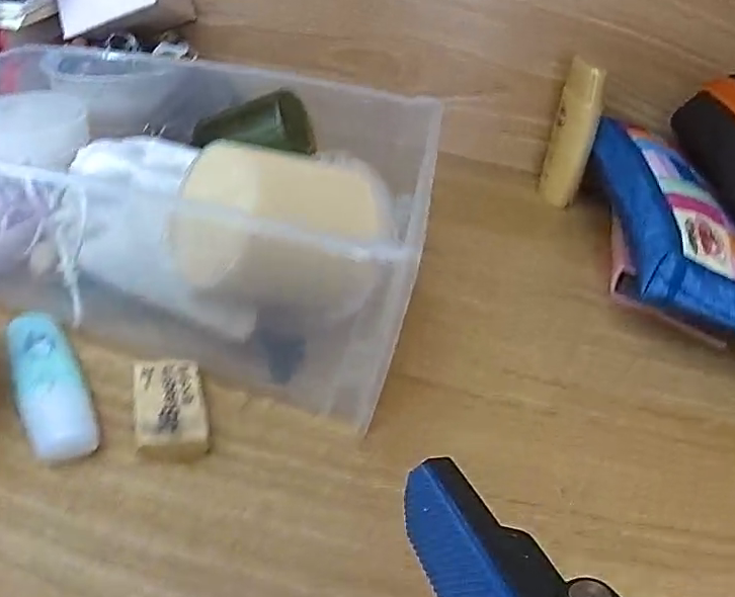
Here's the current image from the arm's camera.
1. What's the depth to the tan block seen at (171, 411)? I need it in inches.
7.9 inches, roughly.
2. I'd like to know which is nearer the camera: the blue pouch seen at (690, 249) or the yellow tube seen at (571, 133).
The blue pouch is closer to the camera.
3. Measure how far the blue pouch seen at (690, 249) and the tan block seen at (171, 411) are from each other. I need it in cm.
Just about 25.4 centimeters.
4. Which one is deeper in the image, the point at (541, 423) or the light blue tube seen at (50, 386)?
The point at (541, 423) is further.
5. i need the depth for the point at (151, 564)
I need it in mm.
163 millimeters, roughly.
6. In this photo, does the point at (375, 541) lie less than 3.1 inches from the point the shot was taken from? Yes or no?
no
